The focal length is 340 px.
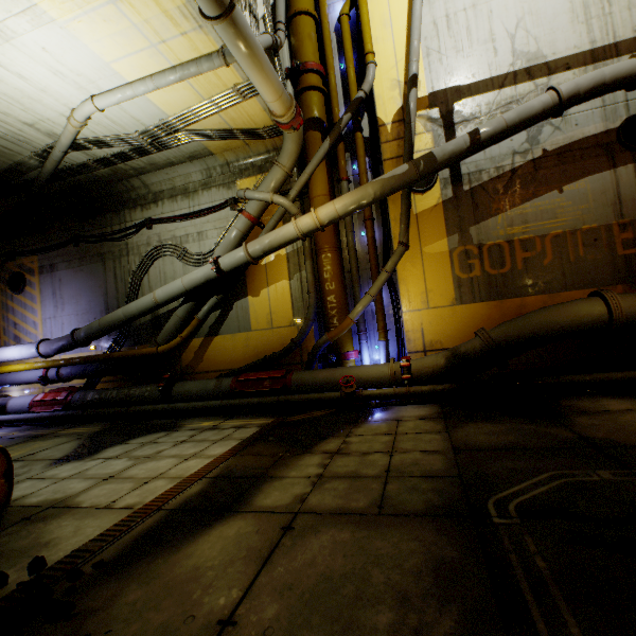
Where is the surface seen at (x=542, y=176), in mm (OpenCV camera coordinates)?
(5294, -3341, 7844)

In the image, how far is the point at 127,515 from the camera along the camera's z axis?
3445 mm

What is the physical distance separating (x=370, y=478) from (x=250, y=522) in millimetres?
1305

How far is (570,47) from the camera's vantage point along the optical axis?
304 inches

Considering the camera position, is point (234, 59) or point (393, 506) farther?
point (234, 59)

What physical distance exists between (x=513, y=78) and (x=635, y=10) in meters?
2.70

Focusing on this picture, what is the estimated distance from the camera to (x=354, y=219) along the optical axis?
31.4 feet

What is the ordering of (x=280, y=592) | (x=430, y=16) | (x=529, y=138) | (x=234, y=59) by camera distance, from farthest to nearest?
1. (x=430, y=16)
2. (x=529, y=138)
3. (x=234, y=59)
4. (x=280, y=592)

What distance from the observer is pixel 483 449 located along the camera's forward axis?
402 centimetres

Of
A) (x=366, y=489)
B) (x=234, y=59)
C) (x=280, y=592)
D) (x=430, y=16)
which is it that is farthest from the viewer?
(x=430, y=16)

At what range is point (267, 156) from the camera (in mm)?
9827

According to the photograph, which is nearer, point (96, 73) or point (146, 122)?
point (96, 73)

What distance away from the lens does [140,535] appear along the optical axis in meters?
3.06

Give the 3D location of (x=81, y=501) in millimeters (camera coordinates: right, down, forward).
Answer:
(-2718, 2113, 3981)

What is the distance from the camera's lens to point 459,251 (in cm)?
833

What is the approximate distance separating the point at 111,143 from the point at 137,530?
9.17 metres

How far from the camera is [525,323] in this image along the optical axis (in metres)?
6.81

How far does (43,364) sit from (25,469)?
21.0 feet

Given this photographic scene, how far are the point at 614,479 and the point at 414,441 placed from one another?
2125 millimetres

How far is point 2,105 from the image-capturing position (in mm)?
7310

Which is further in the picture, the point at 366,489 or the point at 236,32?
the point at 236,32

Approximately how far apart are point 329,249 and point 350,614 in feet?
26.0

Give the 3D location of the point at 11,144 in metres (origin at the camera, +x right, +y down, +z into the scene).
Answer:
(-7.57, -4.30, 8.59)
